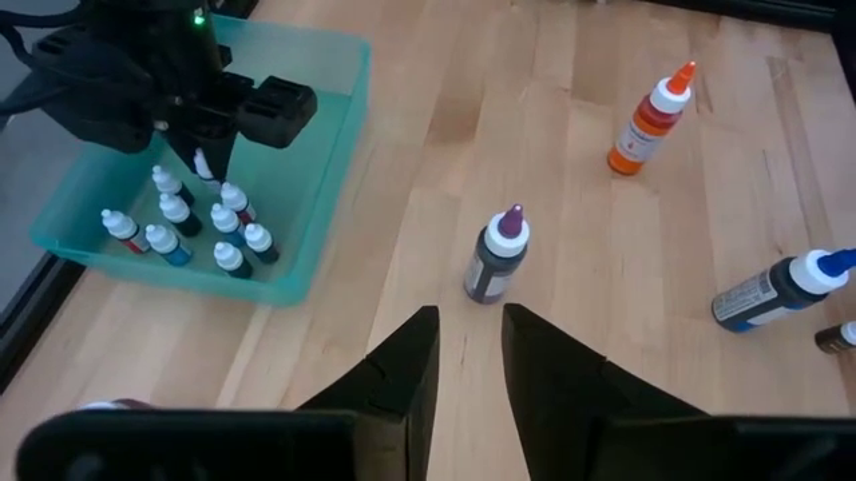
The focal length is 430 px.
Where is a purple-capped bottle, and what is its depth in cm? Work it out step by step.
Location: (503, 238)
Endpoints: (476, 246), (521, 261)
Span in pixels = √((521 − 476)² + (261 − 246)²) = 47 px
Actual span ≈ 3.1 cm
Distance = focal length × actual span ÷ span in pixels = 430 × 3.1 ÷ 47 = 28.4 cm
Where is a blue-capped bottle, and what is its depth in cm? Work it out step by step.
Location: (795, 285)
Endpoints: (776, 263), (795, 310)
Span in pixels = √((795 − 776)² + (310 − 263)²) = 51 px
Actual span ≈ 3.6 cm
Distance = focal length × actual span ÷ span in pixels = 430 × 3.6 ÷ 51 = 30.4 cm
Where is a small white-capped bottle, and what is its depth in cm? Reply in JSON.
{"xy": [236, 201], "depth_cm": 34.7}
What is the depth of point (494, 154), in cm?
43.2
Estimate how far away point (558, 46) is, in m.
0.513
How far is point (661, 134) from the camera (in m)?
0.376
